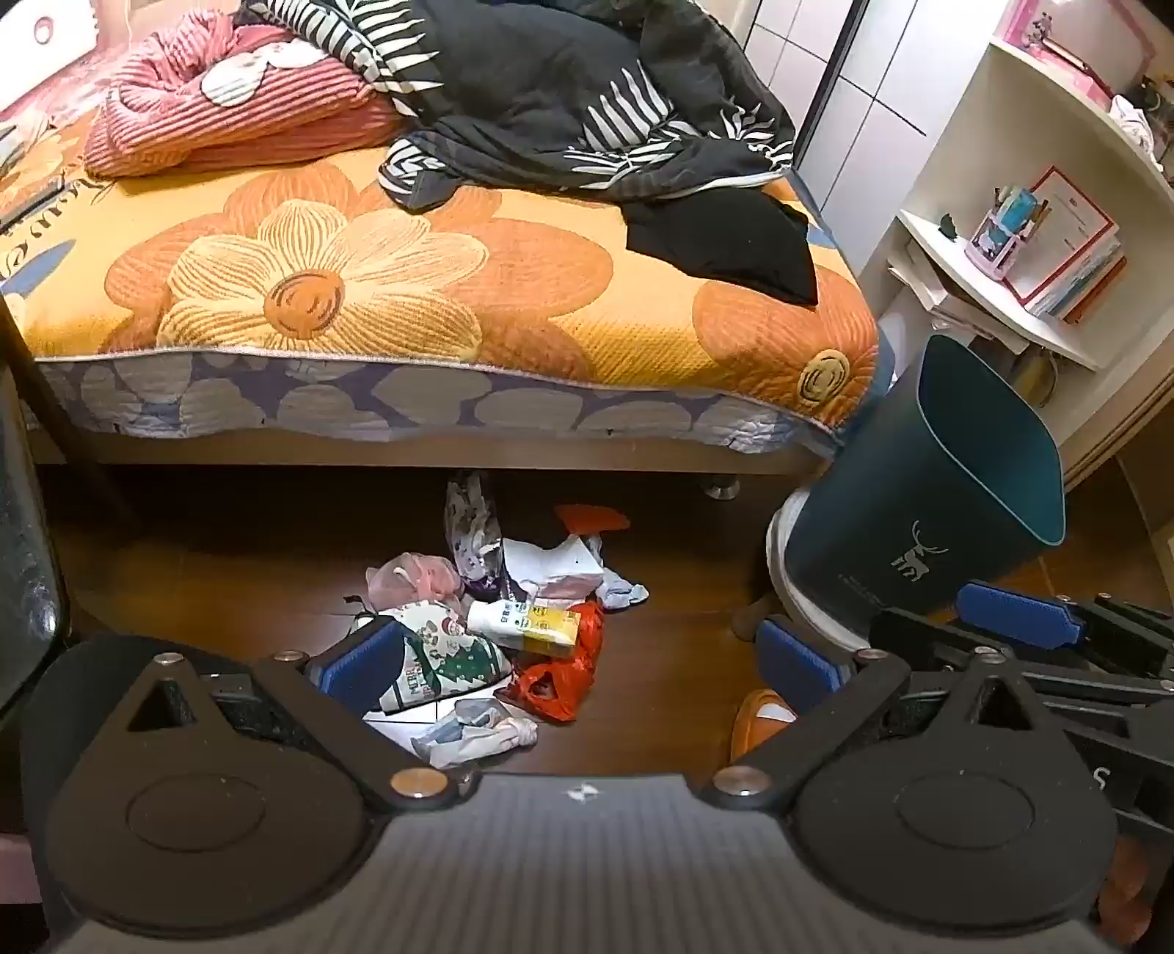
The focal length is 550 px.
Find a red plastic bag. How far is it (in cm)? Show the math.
Position in the image: (552, 687)
Edge pixels: (532, 711), (602, 627)
Size in pixels = sqrt((602 - 532)^2 + (711 - 627)^2) = 109 px
Actual size ≈ 14.4 cm
Distance = focal length * actual size / size in pixels = 550 * 14.4 / 109 = 72.7 cm
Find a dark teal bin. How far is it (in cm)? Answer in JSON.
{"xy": [947, 492], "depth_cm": 42.4}
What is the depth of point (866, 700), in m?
0.075
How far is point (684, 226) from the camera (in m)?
0.581
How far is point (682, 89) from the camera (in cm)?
57.6
